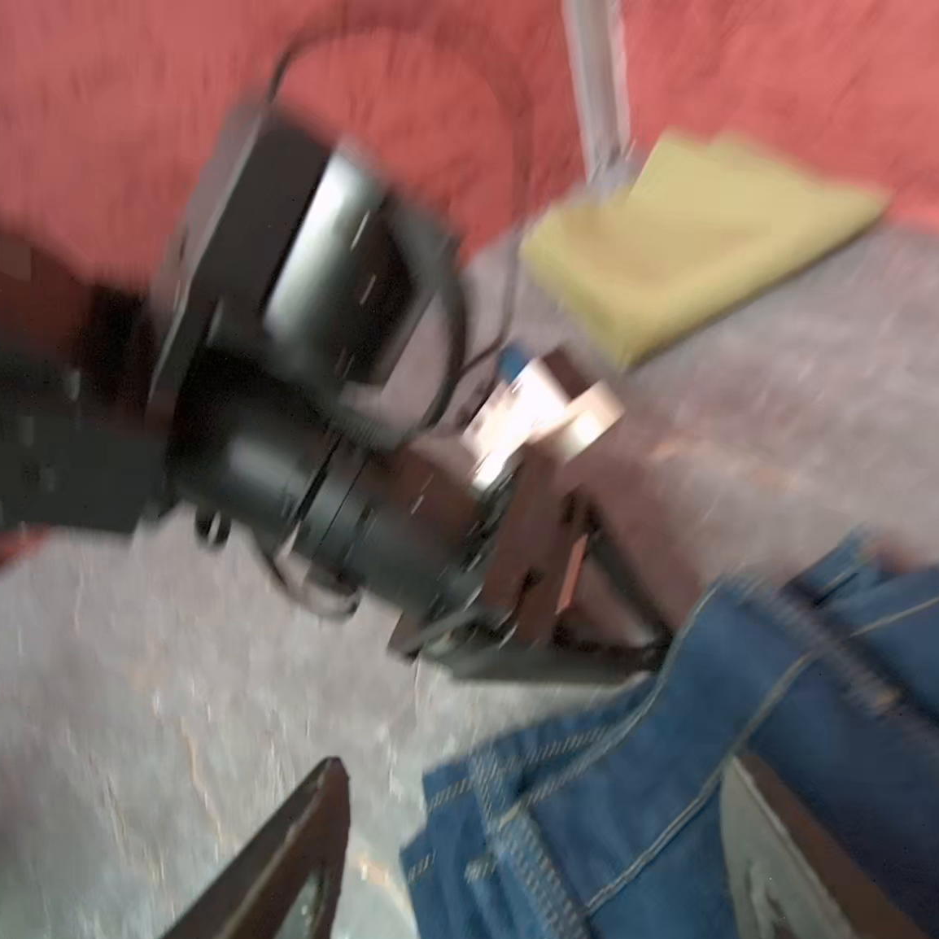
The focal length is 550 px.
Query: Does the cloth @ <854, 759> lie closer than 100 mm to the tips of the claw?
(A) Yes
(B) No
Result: B
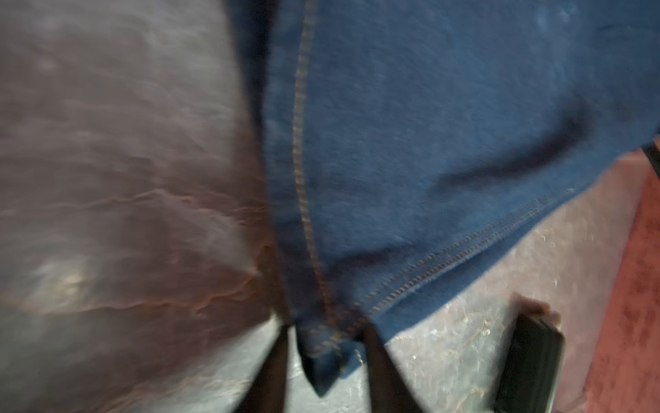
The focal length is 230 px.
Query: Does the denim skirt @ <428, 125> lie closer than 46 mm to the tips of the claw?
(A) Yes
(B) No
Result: B
